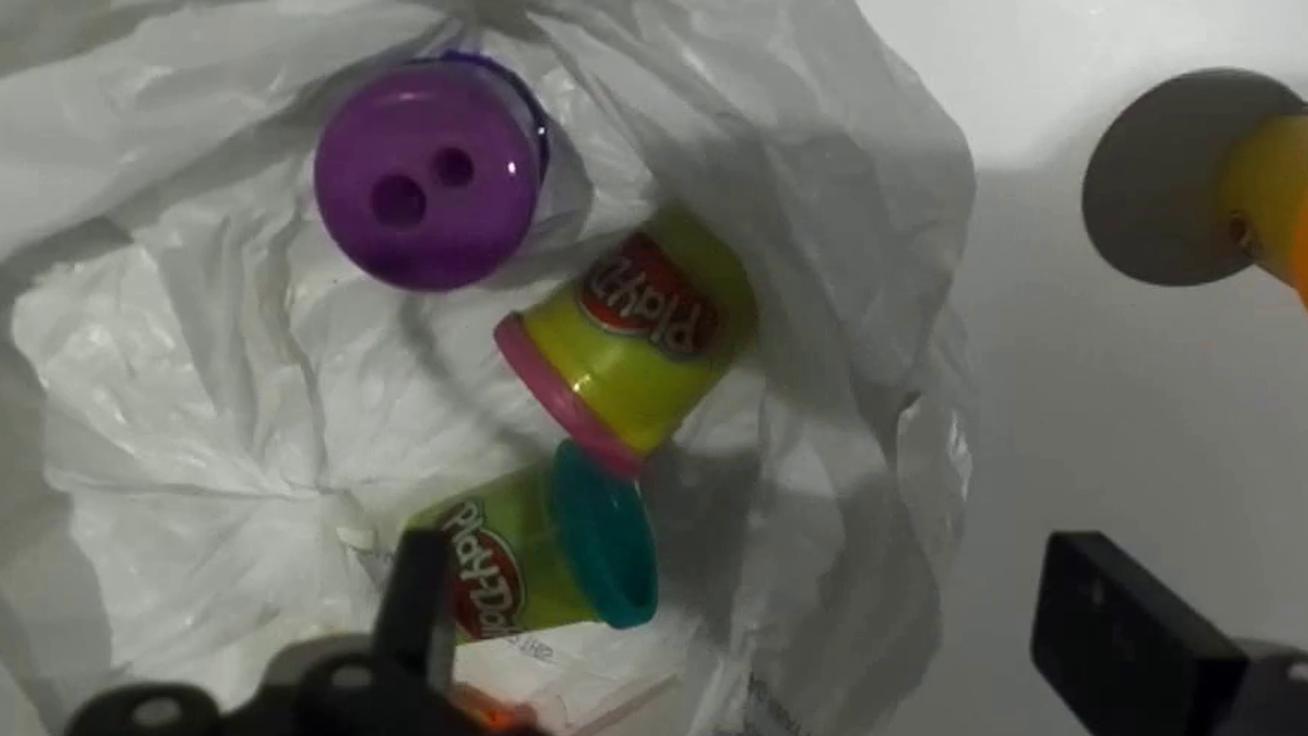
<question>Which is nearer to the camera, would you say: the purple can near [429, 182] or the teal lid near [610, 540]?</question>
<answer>The purple can</answer>
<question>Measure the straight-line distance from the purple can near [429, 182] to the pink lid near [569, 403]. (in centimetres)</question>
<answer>Approx. 5.8 cm</answer>
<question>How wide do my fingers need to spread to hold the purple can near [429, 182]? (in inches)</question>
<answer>Approx. 1.9 in</answer>
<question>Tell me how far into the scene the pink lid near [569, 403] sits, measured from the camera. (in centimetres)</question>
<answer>Approx. 24.4 cm</answer>
